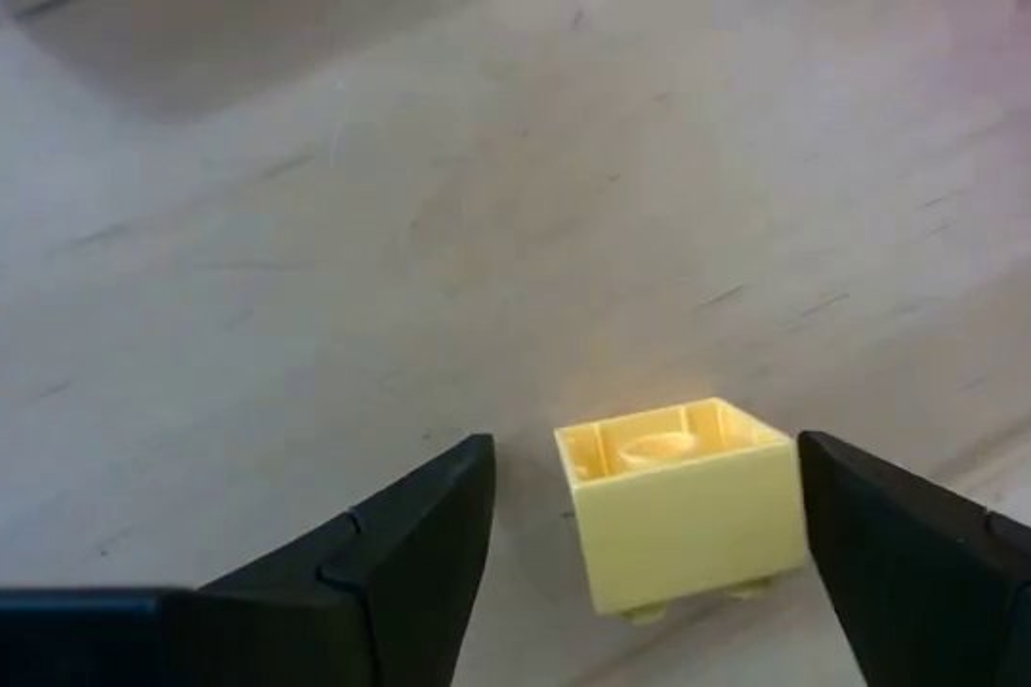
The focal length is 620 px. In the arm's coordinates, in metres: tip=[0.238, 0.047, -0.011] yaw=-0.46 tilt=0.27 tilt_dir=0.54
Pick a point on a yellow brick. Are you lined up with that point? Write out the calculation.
Yellow brick: pixel (684, 500)
Spot straight below the gripper: (652, 456)
Error right in the picture ~ -0.002 m
Error up in the picture ~ 0.001 m
Picture right, in the arm's axes = (cos(yaw), sin(yaw)) = (cos(-0.46), sin(-0.46)) = (0.896, -0.444)
Picture up, in the arm's axes = (-sin(yaw), cos(yaw)) = (0.444, 0.896)
Move = error right * picture right + error up * picture up = -0.002 * (0.896, -0.444) + 0.001 * (0.444, 0.896) = (-0.001, 0.002) m
Goal = tip + move = (0.238, 0.047) + (-0.001, 0.002) = (0.237, 0.049) m
Distance to move = sqrt((-0.001)**2 + 0.002**2) = 0.002 m
Lined up (within 0.02 m)? 0.002 < 0.02, so yes
